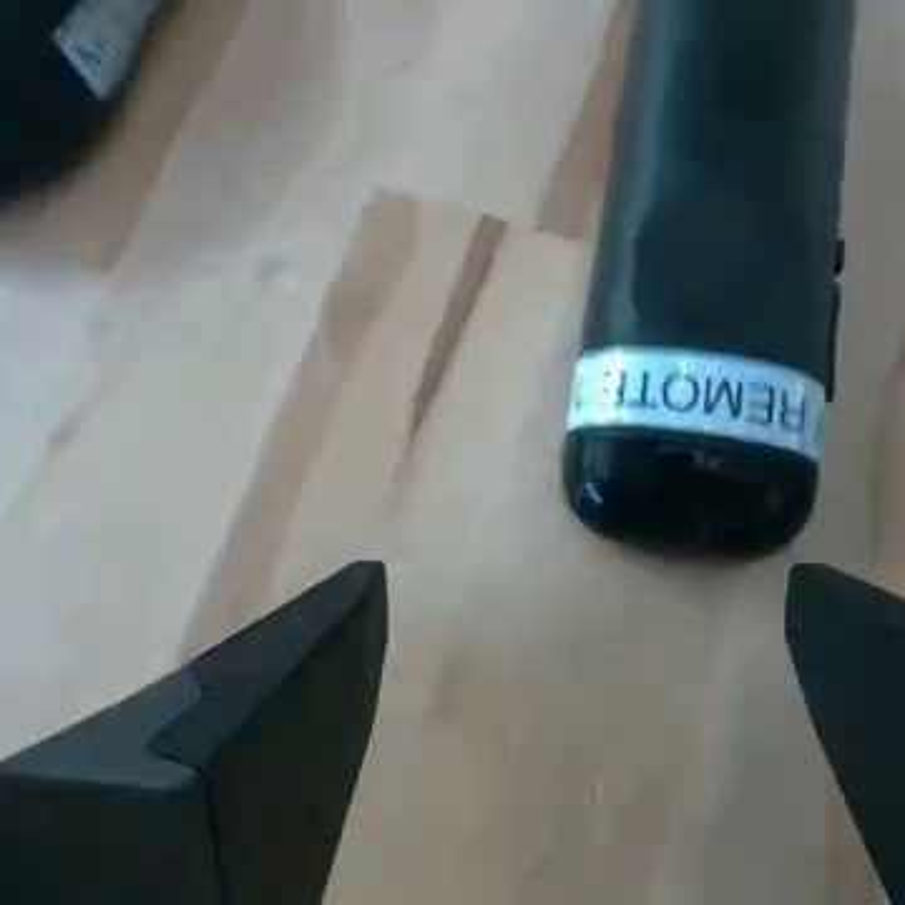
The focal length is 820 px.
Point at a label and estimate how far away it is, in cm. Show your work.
Position in the image: (685, 390)
Endpoints: (575, 383), (825, 414)
Span in pixels = √((825 - 575)² + (414 - 383)²) = 252 px
Actual span ≈ 4.1 cm
Distance from the camera = focal length × actual span / span in pixels = 820 × 4.1 / 252 = 13.3 cm
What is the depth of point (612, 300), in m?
0.14
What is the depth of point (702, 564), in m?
0.15
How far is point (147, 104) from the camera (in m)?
0.17
